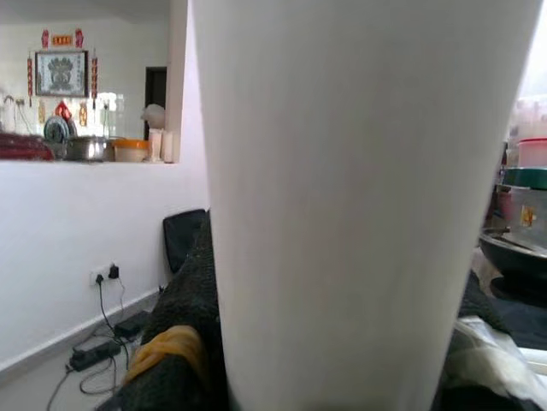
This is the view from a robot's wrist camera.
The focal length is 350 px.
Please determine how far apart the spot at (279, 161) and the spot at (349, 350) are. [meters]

0.035m

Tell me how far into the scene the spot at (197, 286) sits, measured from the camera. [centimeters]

7.2cm

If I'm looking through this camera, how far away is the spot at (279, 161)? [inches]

2.0in

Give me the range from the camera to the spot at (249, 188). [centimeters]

5.3cm

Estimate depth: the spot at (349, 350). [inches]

2.3in

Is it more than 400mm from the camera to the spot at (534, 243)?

Yes

